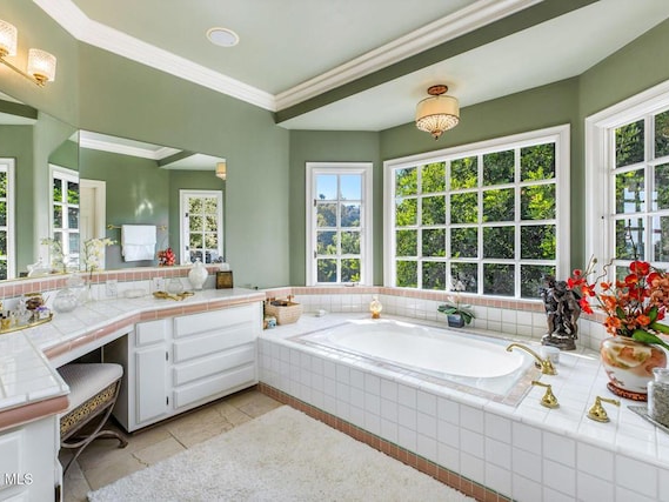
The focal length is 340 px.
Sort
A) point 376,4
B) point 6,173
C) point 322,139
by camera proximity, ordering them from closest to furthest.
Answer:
1. point 6,173
2. point 376,4
3. point 322,139

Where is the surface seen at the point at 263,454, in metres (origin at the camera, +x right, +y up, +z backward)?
(-0.41, -1.18, -1.94)

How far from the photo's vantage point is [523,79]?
259 cm

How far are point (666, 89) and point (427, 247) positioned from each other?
1970 mm

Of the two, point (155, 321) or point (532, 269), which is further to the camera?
point (532, 269)

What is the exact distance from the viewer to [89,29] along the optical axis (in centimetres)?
224

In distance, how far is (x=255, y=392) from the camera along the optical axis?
2786 millimetres

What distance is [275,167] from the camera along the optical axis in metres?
3.51

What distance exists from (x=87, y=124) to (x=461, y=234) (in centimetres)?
316

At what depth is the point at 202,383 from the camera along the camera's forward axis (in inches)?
95.9

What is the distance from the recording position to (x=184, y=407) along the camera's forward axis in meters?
2.35

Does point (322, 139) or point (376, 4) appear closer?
point (376, 4)

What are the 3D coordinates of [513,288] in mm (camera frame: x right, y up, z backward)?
(1545, -327, -2970)

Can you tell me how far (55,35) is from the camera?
2063mm

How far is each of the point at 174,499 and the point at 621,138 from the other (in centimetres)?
347

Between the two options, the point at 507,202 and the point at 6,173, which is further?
the point at 507,202

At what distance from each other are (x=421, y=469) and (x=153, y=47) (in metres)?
3.34

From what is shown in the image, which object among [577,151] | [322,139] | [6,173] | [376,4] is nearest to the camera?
[6,173]

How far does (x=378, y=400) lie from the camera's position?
2032mm

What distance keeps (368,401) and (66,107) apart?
271 cm

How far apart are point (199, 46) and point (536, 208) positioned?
2967 millimetres

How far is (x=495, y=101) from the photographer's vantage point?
295cm

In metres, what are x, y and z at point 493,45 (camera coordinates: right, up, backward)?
(0.99, 1.28, -2.13)
